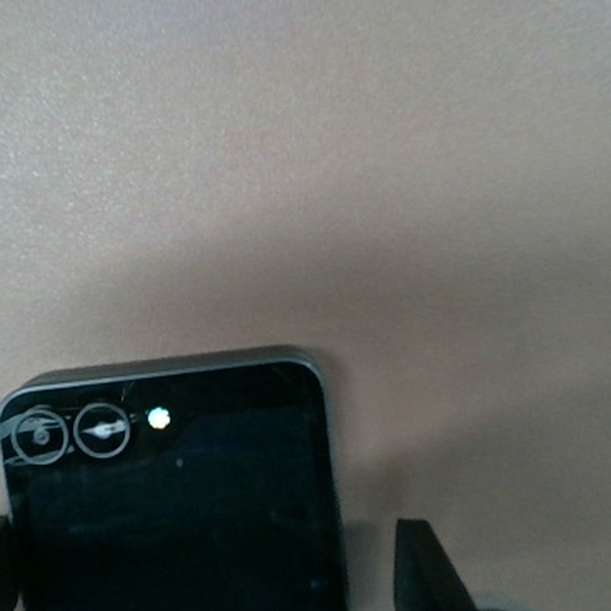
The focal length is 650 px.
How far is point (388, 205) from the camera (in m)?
0.149
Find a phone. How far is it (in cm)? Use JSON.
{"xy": [177, 526], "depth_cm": 13.9}
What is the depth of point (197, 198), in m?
0.147
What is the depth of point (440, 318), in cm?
15.1
